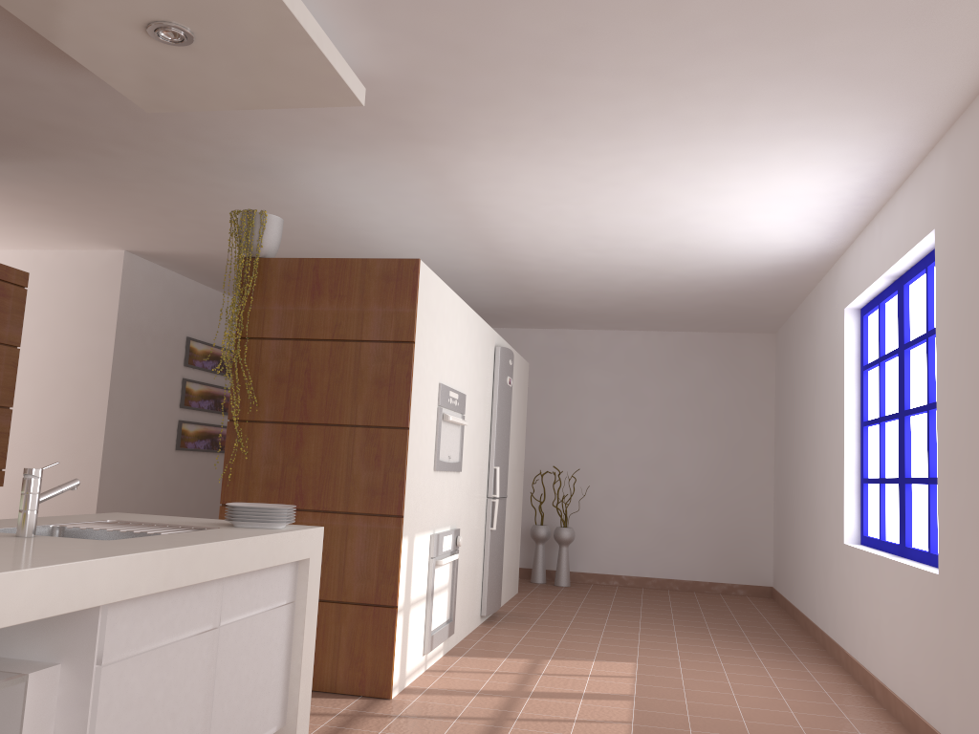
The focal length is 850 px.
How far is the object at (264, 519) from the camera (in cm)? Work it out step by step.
Endpoints: (224, 516), (295, 516)
True size: about 24.0 cm
Size in the image = 295 - 224 = 71 px
Distance = focal length * true size / size in the image = 850 * 24.0 / 71 = 287.3 cm
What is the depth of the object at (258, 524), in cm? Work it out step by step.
Endpoints: (231, 522), (292, 523)
True size: about 20.7 cm
Size in the image = sqrt((292 - 231)^2 + (523 - 522)^2) = 61 px
Distance = focal length * true size / size in the image = 850 * 20.7 / 61 = 288.4 cm
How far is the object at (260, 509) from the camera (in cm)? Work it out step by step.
Endpoints: (225, 508), (295, 510)
True size: about 23.7 cm
Size in the image = sqrt((295 - 225)^2 + (510 - 508)^2) = 70 px
Distance = focal length * true size / size in the image = 850 * 23.7 / 70 = 287.8 cm
